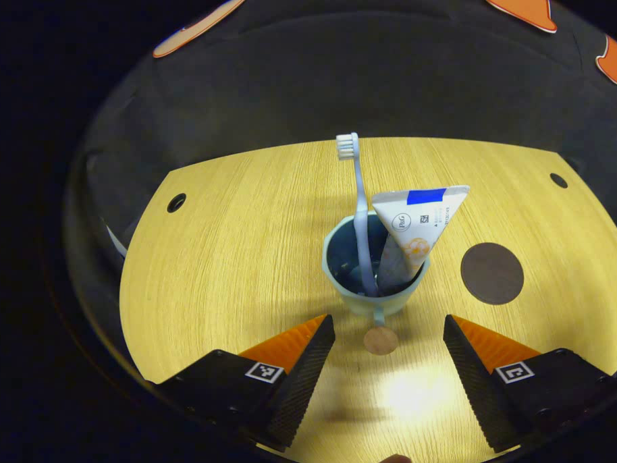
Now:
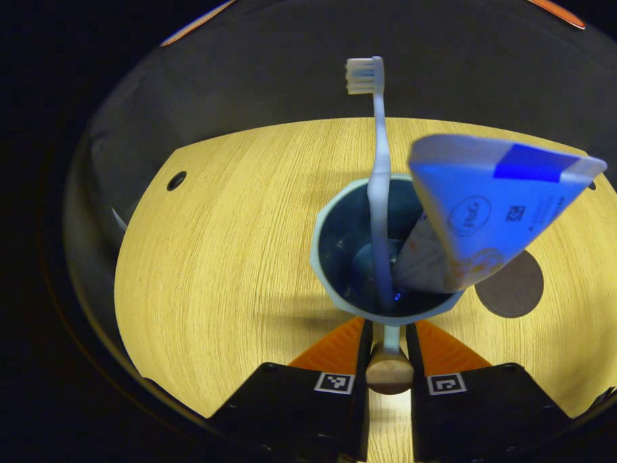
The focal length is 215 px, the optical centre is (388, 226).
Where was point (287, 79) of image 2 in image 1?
[283, 103]
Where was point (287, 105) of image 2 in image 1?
[283, 128]
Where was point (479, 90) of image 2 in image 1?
[452, 105]
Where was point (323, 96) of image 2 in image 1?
[315, 119]
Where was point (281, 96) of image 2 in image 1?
[277, 119]
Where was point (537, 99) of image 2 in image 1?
[505, 107]
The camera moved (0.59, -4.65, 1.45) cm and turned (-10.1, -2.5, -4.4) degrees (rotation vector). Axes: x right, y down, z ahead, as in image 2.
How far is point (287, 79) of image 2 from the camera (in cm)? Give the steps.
Match in image 1: (283, 103)
Lens distortion: too large to triangulate
Depth ≈ 22.6 cm
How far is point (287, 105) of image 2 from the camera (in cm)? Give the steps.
Match in image 1: (283, 128)
Lens distortion: too large to triangulate
Depth ≈ 28.1 cm
